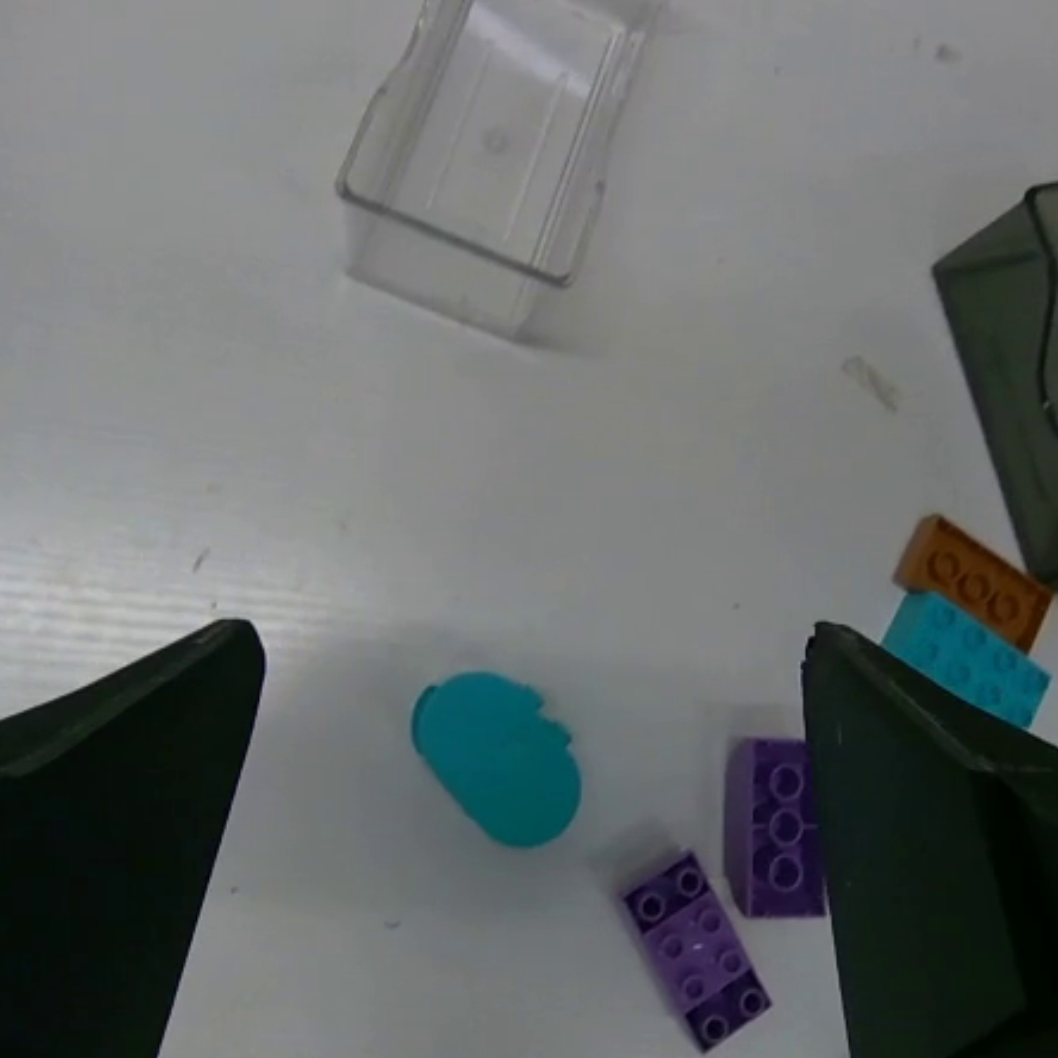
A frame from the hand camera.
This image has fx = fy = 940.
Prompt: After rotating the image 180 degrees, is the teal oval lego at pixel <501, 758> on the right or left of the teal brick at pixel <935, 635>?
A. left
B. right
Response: B

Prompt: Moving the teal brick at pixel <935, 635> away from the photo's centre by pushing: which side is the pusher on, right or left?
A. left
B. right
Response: A

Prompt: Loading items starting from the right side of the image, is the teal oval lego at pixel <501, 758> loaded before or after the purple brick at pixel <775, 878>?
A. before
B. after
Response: B

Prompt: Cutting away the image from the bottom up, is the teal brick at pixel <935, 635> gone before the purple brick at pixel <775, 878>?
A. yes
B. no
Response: B

